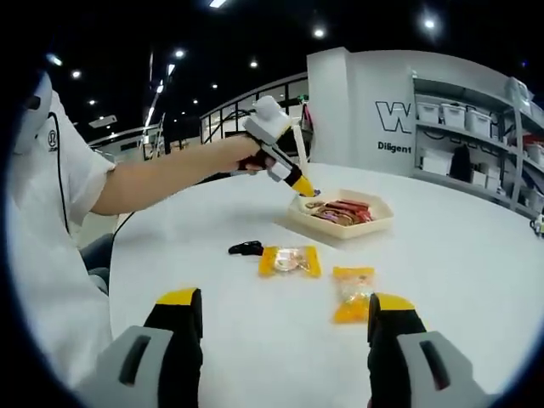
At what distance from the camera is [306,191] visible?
1.052ft

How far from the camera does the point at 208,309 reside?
152mm

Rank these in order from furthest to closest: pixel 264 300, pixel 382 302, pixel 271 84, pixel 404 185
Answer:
pixel 271 84
pixel 404 185
pixel 264 300
pixel 382 302

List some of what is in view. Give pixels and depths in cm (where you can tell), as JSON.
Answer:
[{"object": "tray", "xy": [340, 231], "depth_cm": 25.8}, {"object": "round white table", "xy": [476, 272]}]

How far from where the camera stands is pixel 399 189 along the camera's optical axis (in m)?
0.570

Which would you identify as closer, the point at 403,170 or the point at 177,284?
the point at 177,284

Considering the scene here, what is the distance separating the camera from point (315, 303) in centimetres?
16.1

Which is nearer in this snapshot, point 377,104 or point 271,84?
point 377,104

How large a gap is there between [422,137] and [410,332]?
278.3 centimetres

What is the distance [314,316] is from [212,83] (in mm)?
4745

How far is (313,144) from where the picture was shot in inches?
104.54

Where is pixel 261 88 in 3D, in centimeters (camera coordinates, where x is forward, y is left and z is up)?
(325.2, 42.7, 266.3)

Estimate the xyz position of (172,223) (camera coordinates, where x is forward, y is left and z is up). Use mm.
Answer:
(345, 242, -30)

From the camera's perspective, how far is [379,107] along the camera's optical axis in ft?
6.617

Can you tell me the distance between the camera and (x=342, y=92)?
81.63 inches

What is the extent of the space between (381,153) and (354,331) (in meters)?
2.728

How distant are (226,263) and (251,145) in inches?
7.60

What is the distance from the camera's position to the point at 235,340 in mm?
122
